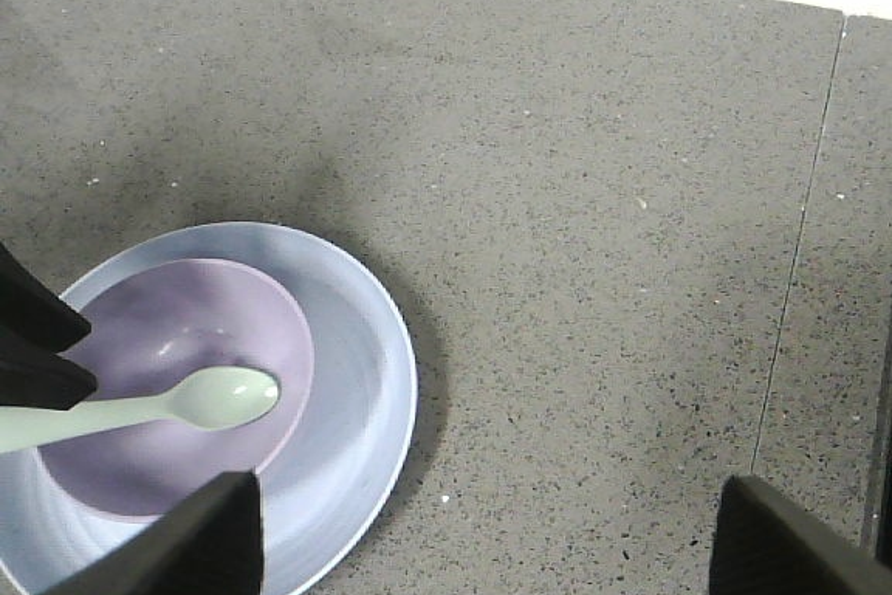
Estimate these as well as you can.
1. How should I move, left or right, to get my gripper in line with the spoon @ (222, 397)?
Hmm, left.
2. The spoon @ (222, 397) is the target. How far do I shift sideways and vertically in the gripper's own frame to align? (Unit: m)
Move 0.141 m left and 0.103 m down.
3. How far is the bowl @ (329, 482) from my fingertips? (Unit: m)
0.281 m from the fingertips.
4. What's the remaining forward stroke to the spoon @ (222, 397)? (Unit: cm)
About 26.5 cm.
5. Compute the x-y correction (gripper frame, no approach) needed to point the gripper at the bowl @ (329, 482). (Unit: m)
Move the gripper 0.081 m left and 0.135 m down.
